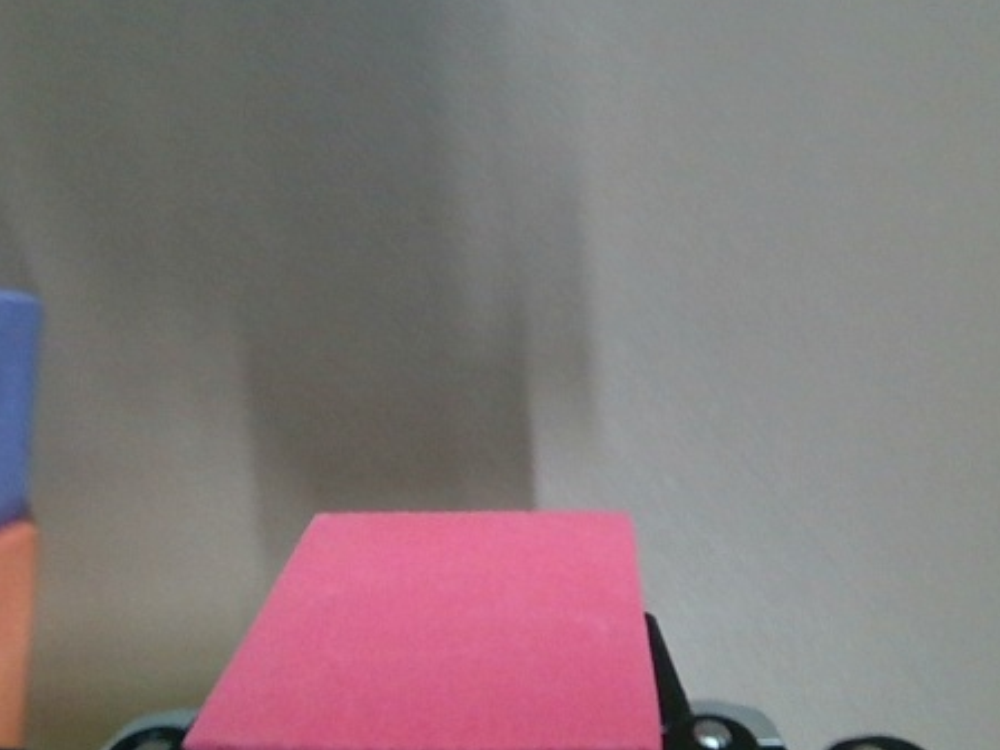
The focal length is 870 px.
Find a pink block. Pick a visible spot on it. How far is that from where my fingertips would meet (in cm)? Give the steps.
Where the fingertips would meet: pixel (464, 648), depth ≈ 16.4 cm
Pink block: pixel (434, 697), depth ≈ 11.9 cm
Ahead = object depth - fingertip depth = 11.9 - 16.4 = -4.5 cm
Right of the fingertips ≈ -0.1 cm
Down from the fingertips ≈ -1.0 cm
Straight-line distance = sqrt(ahead^2 + right^2 + down^2) = sqrt((-4.5)^2 + (-0.1)^2 + (-1.0)^2) = 4.6 cm
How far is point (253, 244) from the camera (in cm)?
23.0
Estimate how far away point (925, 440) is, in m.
0.241
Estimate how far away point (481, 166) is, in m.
0.233
